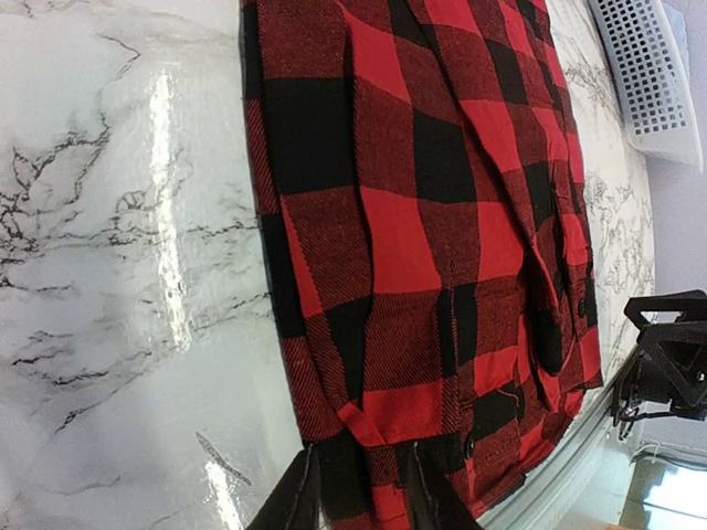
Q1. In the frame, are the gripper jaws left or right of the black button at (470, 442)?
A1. left

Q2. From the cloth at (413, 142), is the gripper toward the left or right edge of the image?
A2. left

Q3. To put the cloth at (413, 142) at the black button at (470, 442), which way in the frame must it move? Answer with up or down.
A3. down

